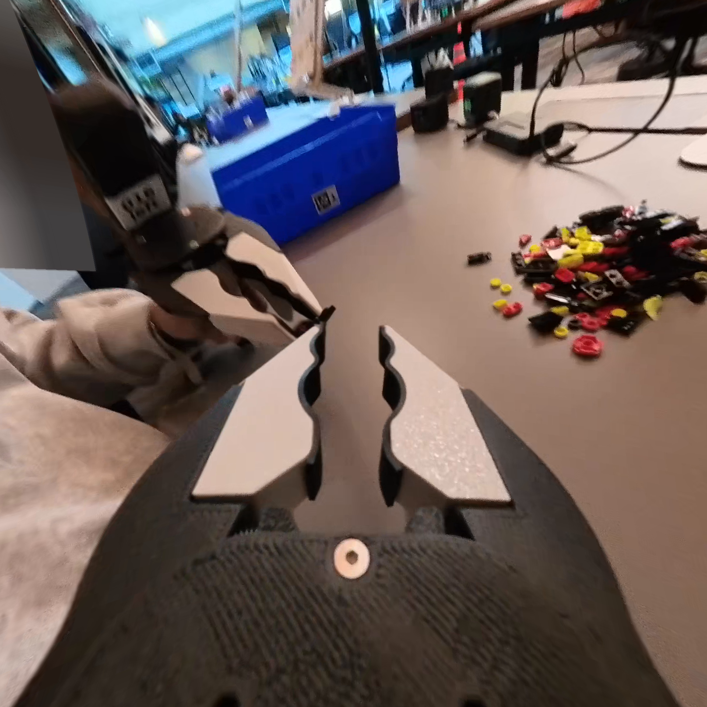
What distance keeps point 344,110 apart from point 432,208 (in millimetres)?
321

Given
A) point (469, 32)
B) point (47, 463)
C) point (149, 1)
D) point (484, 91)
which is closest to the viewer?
point (47, 463)

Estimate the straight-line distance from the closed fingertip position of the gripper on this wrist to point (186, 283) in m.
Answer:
0.129

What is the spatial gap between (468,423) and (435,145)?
65.2cm

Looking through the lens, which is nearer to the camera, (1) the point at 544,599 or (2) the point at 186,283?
(1) the point at 544,599

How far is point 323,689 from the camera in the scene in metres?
0.038

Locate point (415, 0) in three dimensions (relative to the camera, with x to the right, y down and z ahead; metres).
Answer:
(0.418, -2.397, 2.013)

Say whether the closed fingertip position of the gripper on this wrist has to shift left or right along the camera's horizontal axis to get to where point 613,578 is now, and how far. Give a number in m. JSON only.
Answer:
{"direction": "right", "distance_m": 0.045}

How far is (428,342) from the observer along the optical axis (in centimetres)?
24.4

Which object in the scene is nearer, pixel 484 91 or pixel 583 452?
pixel 583 452

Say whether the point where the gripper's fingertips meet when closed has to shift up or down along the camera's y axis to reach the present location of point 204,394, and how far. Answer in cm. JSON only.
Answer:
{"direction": "down", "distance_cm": 5.5}

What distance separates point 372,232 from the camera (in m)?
0.408

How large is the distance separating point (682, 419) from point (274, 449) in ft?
0.679

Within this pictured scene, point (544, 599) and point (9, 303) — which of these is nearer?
point (544, 599)

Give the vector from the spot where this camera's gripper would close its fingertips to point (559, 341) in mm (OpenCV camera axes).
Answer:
(144, 6, 54)

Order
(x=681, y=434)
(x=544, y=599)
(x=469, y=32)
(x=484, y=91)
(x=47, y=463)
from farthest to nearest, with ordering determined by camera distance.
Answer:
1. (x=469, y=32)
2. (x=484, y=91)
3. (x=47, y=463)
4. (x=681, y=434)
5. (x=544, y=599)

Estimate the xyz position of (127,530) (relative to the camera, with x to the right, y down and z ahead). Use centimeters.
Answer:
(-4.3, 3.4, 5.7)

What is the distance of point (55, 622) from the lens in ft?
0.427

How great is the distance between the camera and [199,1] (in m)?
4.265

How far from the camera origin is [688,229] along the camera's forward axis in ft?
0.726

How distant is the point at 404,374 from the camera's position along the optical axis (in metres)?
0.099

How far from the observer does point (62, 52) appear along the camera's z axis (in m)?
2.747

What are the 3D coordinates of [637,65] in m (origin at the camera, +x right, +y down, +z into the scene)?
(2.128, -2.155, 2.222)

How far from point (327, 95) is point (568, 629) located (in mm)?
1397

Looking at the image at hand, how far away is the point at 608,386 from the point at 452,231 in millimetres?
236

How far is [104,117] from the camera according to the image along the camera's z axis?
15.8 centimetres

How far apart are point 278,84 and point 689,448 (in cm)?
629.6
